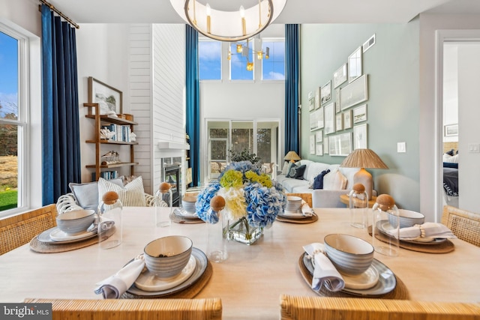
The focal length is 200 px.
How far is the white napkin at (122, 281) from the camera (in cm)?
52.5
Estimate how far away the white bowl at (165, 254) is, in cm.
61.0
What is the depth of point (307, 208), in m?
1.215
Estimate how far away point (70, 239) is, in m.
0.906
